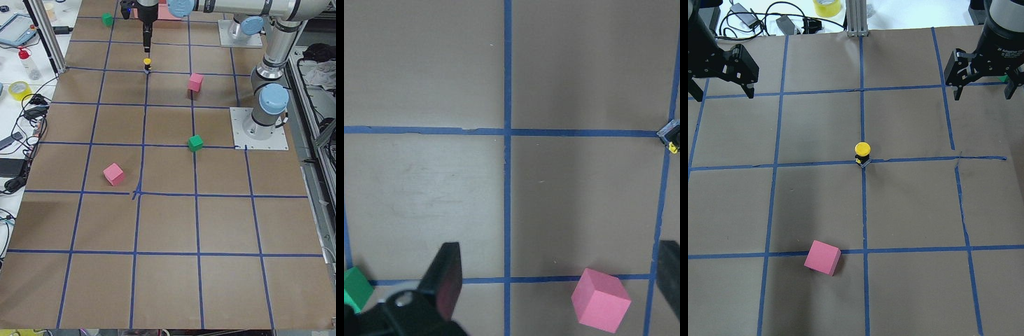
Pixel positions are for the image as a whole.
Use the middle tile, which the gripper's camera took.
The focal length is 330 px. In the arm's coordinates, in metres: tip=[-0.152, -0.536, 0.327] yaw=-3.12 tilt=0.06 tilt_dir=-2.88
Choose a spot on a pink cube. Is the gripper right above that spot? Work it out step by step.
Pink cube: at (601, 308)
Going straight down, the gripper lands at: (535, 150)
Error right in the image ≈ 0.091 m
Error up in the image ≈ -0.227 m
Image right, in the arm's axes = (cos(yaw), sin(yaw)) = (cos(-3.12), sin(-3.12)) = (-1.000, -0.022)
Image up, in the arm's axes = (-sin(yaw), cos(yaw)) = (0.022, -1.000)
Move = error right × image right + error up × image up = 0.091 × (-1.000, -0.022) + (-0.227) × (0.022, -1.000) = (-0.096, 0.225) m
New position = tip + move = (-0.152, -0.536) + (-0.096, 0.225) = (-0.248, -0.311) m
Distance to move = √((-0.096)² + 0.225²) = 0.245 m
Lined up (within 0.02 m)? 0.245 ≥ 0.02, so no
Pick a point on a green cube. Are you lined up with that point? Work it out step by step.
Green cube: at (344, 291)
Going straight down, the gripper lands at: (535, 150)
Error right in the image ≈ -0.275 m
Error up in the image ≈ -0.187 m
Image right, in the arm's axes = (cos(yaw), sin(yaw)) = (cos(-3.12), sin(-3.12)) = (-1.000, -0.022)
Image up, in the arm's axes = (-sin(yaw), cos(yaw)) = (0.022, -1.000)
Move = error right × image right + error up × image up = -0.275 × (-1.000, -0.022) + (-0.187) × (0.022, -1.000) = (0.271, 0.193) m
New position = tip + move = (-0.152, -0.536) + (0.271, 0.193) = (0.119, -0.343) m
Distance to move = √(0.271² + 0.193²) = 0.333 m
Lined up (within 0.02 m)? 0.333 ≥ 0.02, so no
